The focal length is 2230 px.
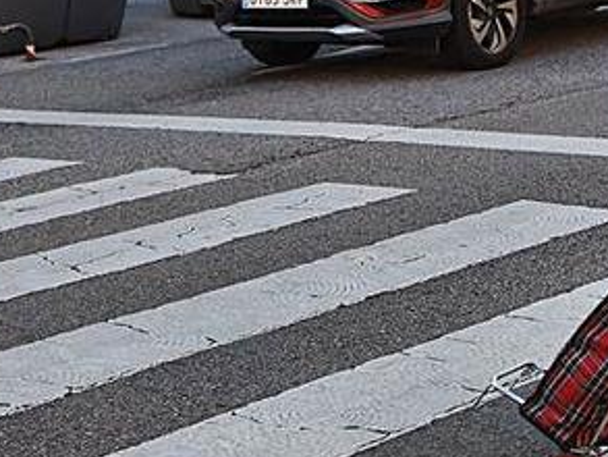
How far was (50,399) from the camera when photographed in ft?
22.4

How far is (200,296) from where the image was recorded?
26.6 ft

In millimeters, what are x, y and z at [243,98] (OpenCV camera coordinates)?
(-373, -798, 13727)

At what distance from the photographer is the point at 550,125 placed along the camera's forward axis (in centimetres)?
1177

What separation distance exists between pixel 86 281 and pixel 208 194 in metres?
1.85

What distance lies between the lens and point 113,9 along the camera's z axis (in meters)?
17.5

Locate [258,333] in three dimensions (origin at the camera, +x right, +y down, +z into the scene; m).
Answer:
(-0.16, 0.36, 7.54)

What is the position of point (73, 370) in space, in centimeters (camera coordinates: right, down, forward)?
(-74, 46, 715)

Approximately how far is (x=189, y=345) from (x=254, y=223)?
213 cm

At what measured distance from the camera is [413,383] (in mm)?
6840

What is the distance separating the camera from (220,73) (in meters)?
15.1

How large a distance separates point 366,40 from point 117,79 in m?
1.90

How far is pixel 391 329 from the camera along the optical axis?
7.54 metres

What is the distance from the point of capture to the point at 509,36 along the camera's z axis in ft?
48.0

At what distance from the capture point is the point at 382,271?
8.42 m
